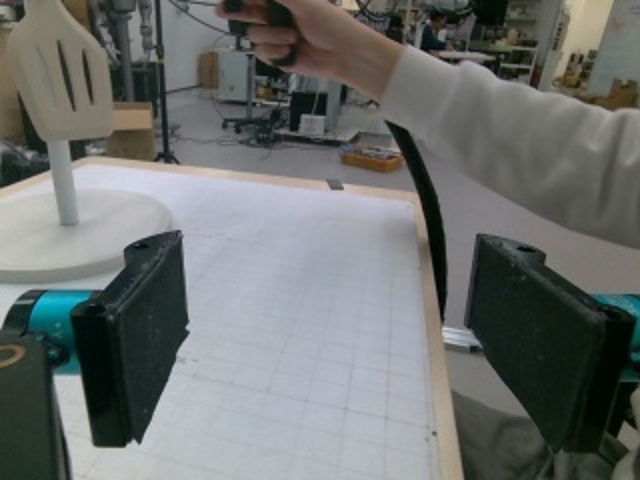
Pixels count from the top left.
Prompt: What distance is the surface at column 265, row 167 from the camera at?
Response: ~287.0 cm

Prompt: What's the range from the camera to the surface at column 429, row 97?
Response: ~41.0 cm

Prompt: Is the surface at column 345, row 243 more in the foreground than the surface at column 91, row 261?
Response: nope

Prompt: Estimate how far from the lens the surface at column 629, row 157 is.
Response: ~35.6 cm

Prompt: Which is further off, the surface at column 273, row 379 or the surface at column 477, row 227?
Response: the surface at column 477, row 227

